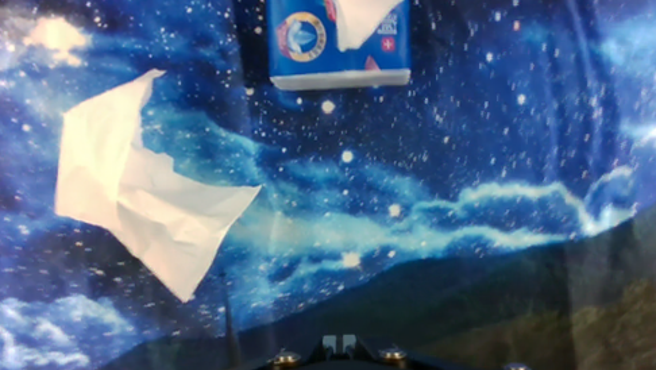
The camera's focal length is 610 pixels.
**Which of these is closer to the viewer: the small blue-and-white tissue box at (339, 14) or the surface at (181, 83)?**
the small blue-and-white tissue box at (339, 14)

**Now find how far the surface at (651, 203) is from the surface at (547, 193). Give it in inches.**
2.9 in

